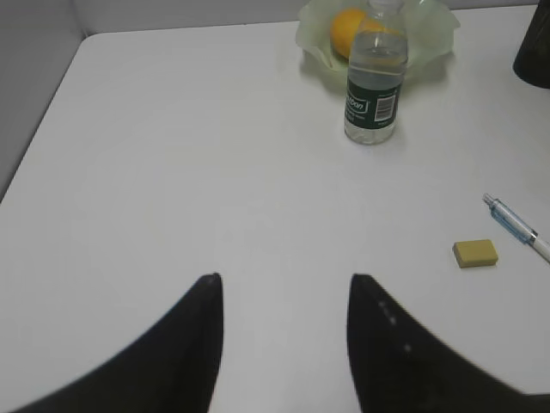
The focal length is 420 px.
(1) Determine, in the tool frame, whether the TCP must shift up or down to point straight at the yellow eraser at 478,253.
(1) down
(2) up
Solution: (1)
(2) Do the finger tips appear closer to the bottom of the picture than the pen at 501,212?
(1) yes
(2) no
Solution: (1)
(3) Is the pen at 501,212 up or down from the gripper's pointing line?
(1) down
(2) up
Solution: (1)
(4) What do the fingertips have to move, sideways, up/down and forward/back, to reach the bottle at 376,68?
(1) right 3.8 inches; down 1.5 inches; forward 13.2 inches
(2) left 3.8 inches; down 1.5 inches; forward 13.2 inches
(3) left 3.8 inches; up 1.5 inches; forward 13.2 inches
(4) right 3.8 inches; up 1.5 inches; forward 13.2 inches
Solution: (4)
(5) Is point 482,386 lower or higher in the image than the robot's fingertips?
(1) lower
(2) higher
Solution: (1)
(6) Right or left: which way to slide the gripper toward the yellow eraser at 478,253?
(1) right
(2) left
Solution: (1)
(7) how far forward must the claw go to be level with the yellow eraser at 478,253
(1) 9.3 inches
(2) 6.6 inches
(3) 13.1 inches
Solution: (1)
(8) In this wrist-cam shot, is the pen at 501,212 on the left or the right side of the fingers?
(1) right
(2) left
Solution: (1)
